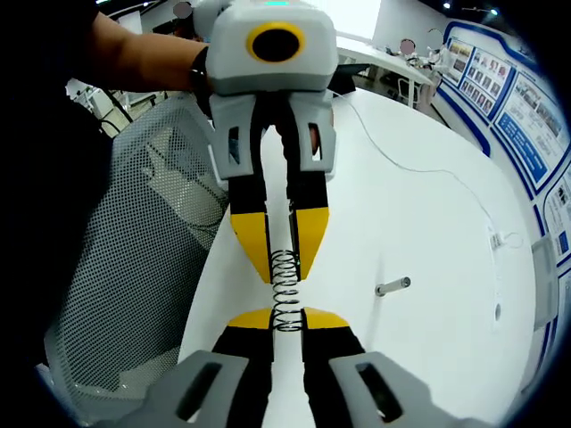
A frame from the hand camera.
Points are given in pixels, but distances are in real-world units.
A straight line from pixel column 344, row 252 to pixel column 250, row 130 would be 188 mm long.
The photo places pixel column 250, row 130 at a depth of 107 mm.
Of pixel column 341, row 110 and pixel column 344, row 252, the camera is farther from pixel column 341, row 110.
A straight line from pixel column 358, row 172 to pixel column 348, row 221 would be 103 mm long.
Going straight from pixel column 341, row 110 to pixel column 378, row 264 covers 389 mm.
Between pixel column 348, row 221 and pixel column 358, row 172, the nearer to the camera turns out to be pixel column 348, row 221.
Pixel column 433, row 326 lies at roughly 182 mm from the camera.
